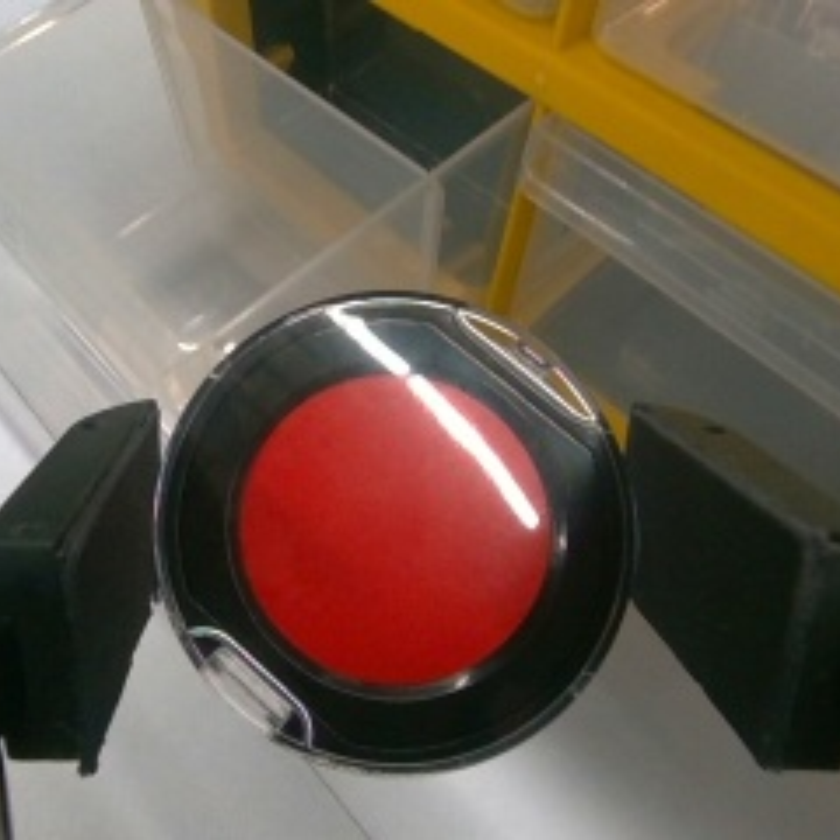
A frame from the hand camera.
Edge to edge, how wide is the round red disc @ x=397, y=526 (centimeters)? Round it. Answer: 3 centimeters.
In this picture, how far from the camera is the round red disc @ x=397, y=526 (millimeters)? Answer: 82 millimeters.
